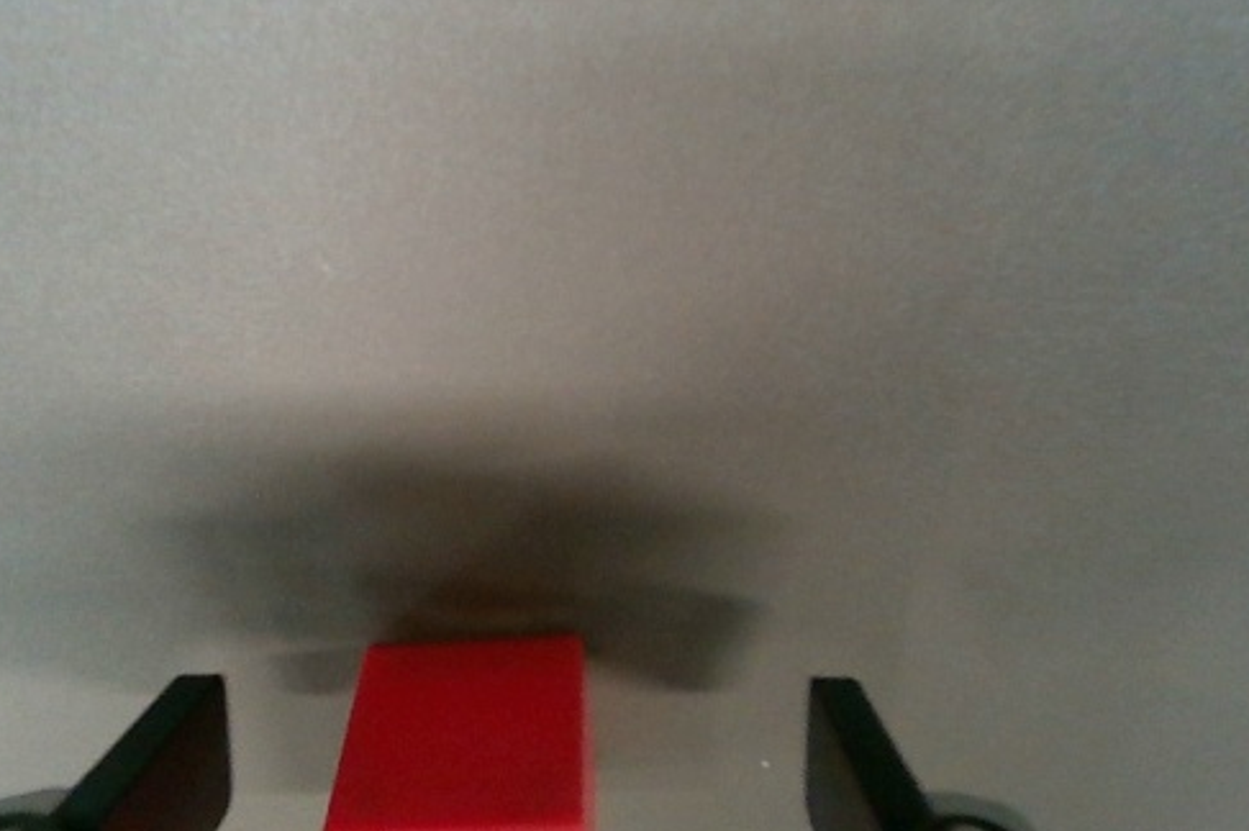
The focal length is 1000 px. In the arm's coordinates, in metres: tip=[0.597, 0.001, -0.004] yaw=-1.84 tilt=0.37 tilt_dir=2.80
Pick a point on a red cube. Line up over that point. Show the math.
Red cube: pixel (465, 798)
Where the gripper would land: (520, 740)
Error right in the picture ≈ -0.003 m
Error up in the picture ≈ 0.024 m (measured parallel to the ground, though from here the point appears below the landing spot)
Picture right, in the arm's axes = (cos(yaw), sin(yaw)) = (cos(-1.84), sin(-1.84)) = (-0.266, -0.964)
Picture up, in the arm's axes = (-sin(yaw), cos(yaw)) = (0.964, -0.266)
Move = error right × picture right + error up × picture up = -0.003 × (-0.266, -0.964) + 0.024 × (0.964, -0.266) = (0.024, -0.003) m
New position = tip + move = (0.597, 0.001) + (0.024, -0.003) = (0.621, -0.002) m
Distance to move = √(0.024² + (-0.003)²) = 0.024 m
Lined up already (within 0.02 m)? 0.024 ≥ 0.02, so no
